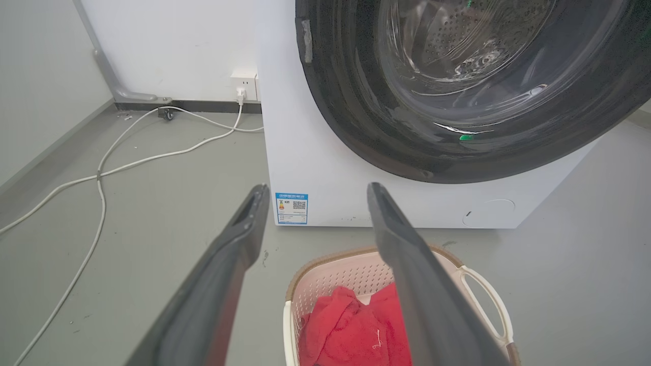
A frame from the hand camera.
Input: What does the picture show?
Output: A gripper's two dark fingers reach toward a basket holding red fabric, in front of a white front-loading washing machine.
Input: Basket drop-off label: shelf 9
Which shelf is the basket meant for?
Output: The basket is meant for shelf 9.
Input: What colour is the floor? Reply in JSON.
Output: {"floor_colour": "grey"}
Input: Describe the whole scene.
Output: A white front-loading washer with a dark round door stands on a grey floor, with a basket of red fabric in front of it. White cables run across the floor on the left, and one is plugged into a socket on the wall. Two dark gripper fingers extend into view from the bottom.
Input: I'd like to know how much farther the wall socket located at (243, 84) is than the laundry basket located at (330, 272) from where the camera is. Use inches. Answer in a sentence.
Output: The camera's distance to the wall socket located at (243, 84) is greater than its distance to the laundry basket located at (330, 272) by 22.3 inches.
